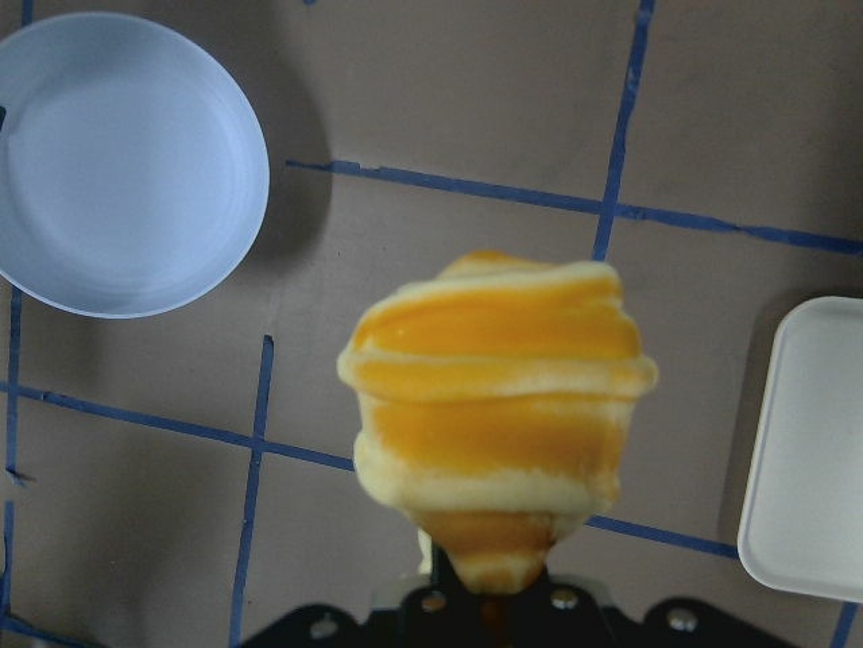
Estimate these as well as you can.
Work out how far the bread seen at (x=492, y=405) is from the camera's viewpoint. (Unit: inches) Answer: Maybe 4.8 inches.
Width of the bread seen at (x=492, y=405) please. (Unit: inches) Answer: Something like 2.5 inches.
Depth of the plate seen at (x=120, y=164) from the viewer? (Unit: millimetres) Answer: Maybe 512 millimetres.
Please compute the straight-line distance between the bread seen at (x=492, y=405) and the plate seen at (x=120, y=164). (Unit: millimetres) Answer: The distance is about 496 millimetres.
